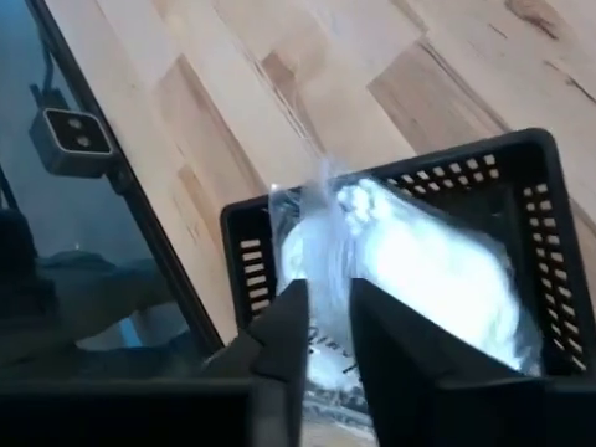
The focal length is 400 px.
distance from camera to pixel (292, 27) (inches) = 10.0
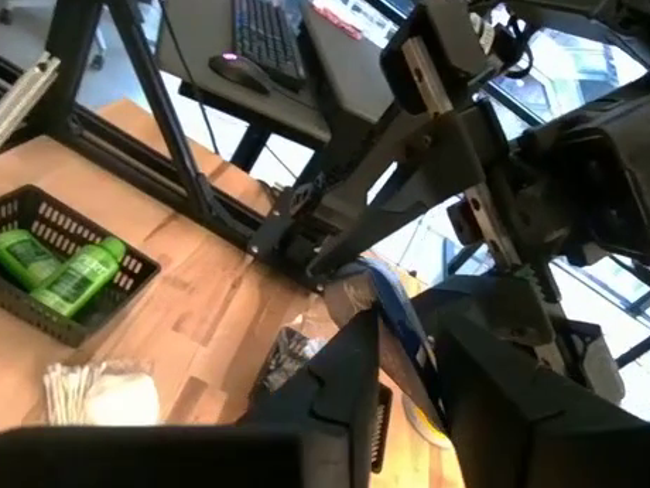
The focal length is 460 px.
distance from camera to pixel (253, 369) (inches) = 21.1
